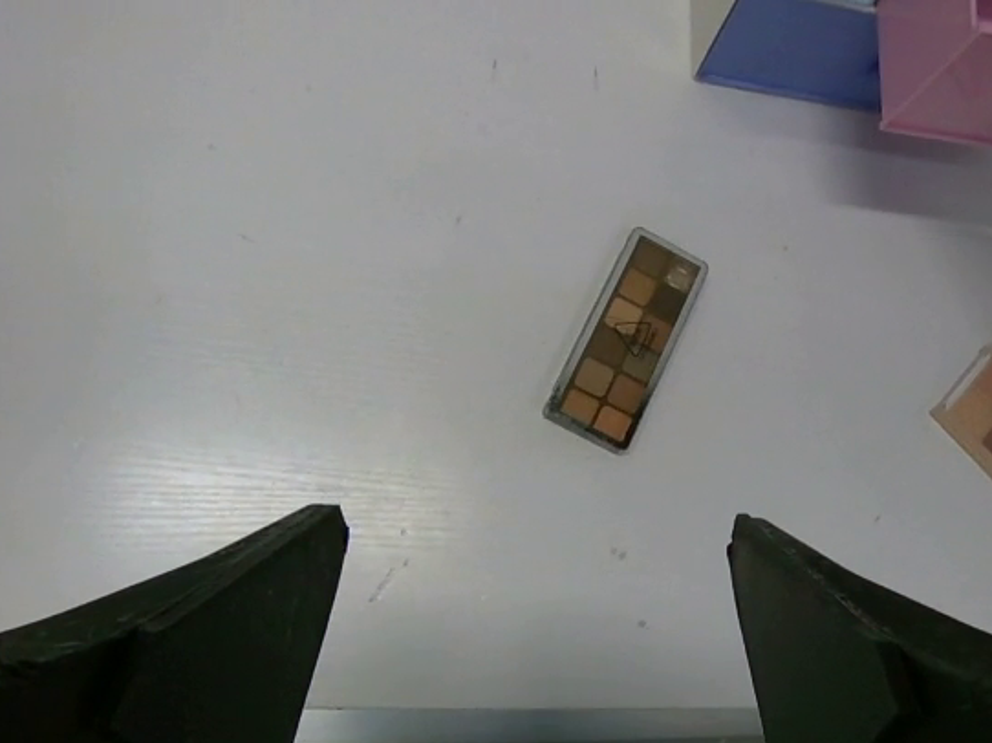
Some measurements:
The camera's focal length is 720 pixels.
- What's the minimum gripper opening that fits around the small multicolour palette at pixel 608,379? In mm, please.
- 51mm
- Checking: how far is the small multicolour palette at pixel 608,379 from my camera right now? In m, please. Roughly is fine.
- 0.41m
